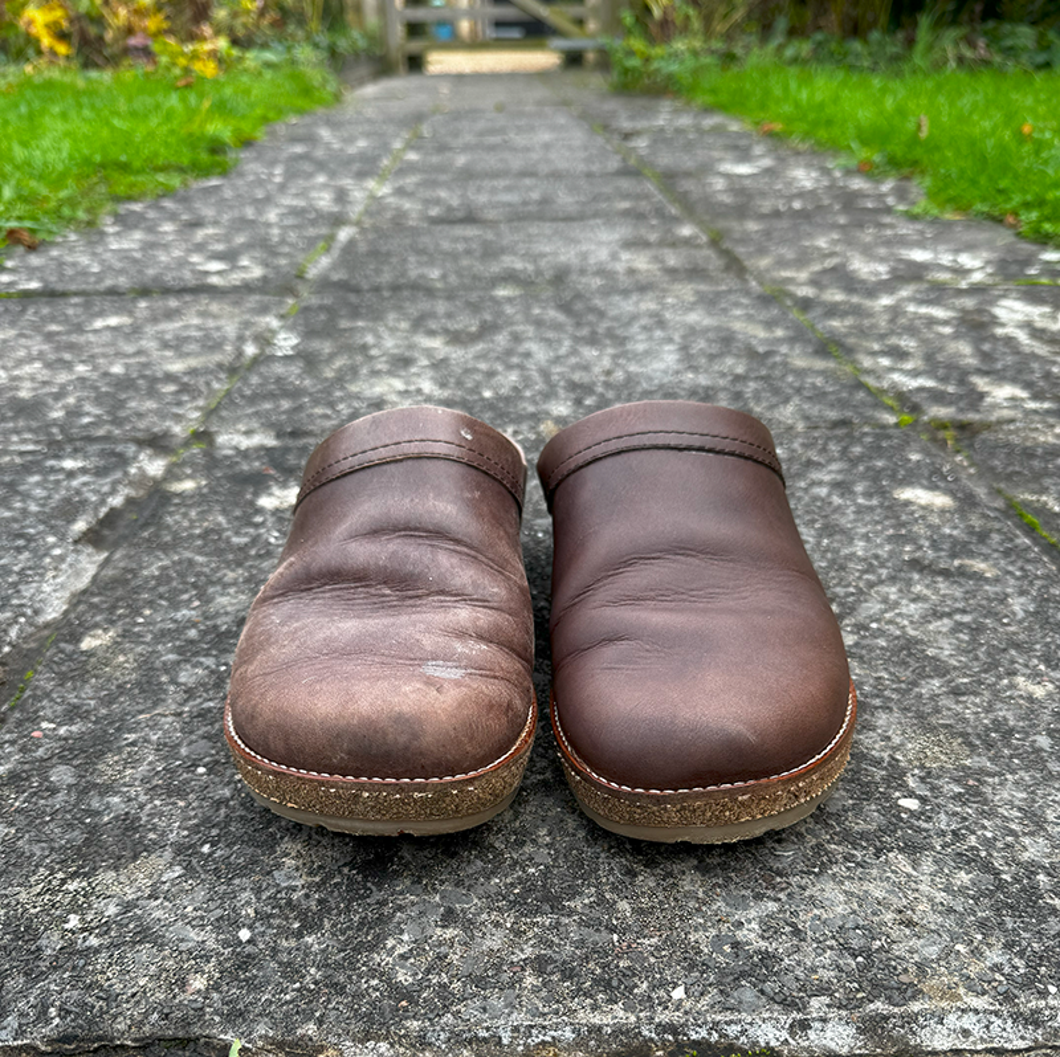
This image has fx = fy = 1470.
How far would I have to move to get from the spot at (1011, 798) to the pair of brown leather clogs at pixel (627, 629) in a straight line, in centimeters?

Roughly 14.7 cm

How far would I have to move to get from the spot at (284, 665) to the spot at (967, 756) in a straight line, in centimeters?

Roughly 24.9 cm

The pair of brown leather clogs — depth, in centimeters?

Roughly 53.5 cm

